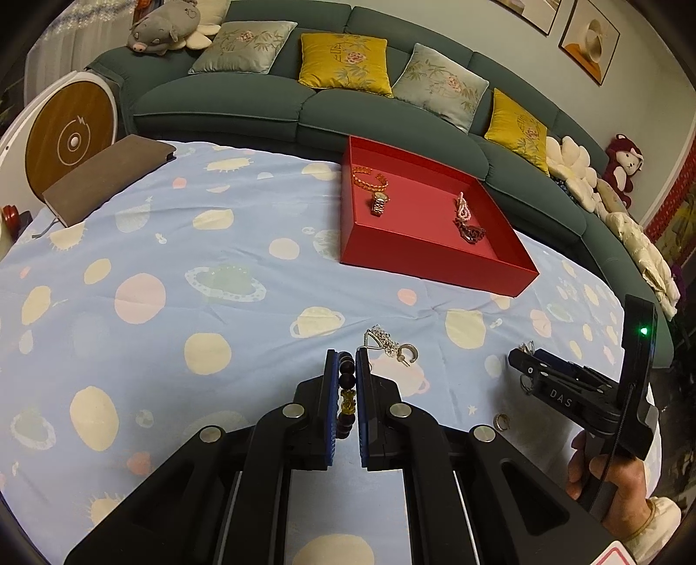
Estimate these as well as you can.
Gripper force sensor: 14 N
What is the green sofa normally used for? It is used for sitting or lounging on.
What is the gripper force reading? 14 N
Camera-to-spot at pixel (x=181, y=328) range (centimeters)? No need to be exact. Number only. 17
How far does the camera sit from the spot at pixel (x=358, y=316) (centimeters)? No need to be exact. Number only. 23
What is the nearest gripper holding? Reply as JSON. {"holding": "beaded bracelet"}
Which is closer to where the photo was taken from, the green sofa at pixel (x=261, y=109) or the red tray at pixel (x=435, y=261)? red tray
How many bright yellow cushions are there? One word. Two
